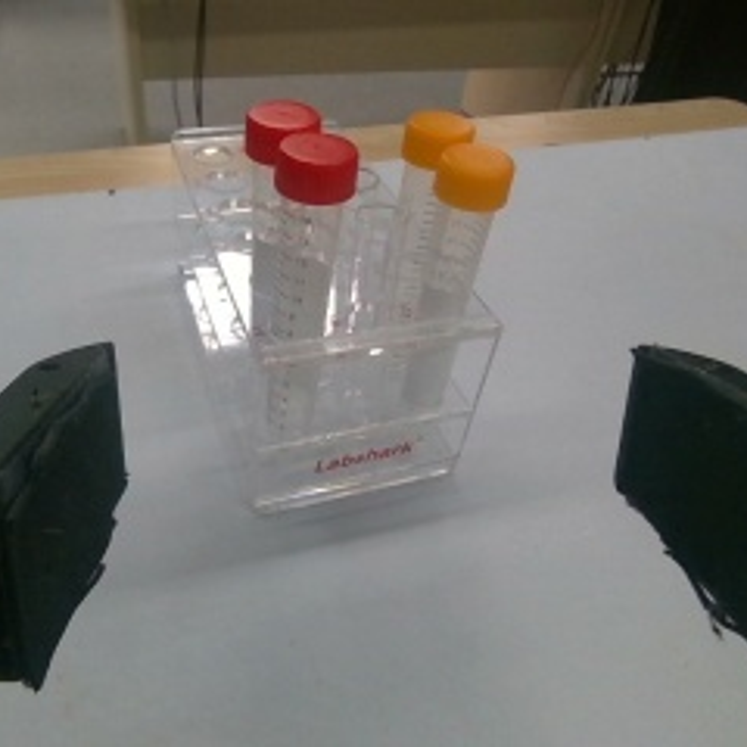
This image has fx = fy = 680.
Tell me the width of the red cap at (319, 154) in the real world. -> 0.020 m.
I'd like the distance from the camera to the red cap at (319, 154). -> 0.167 m.
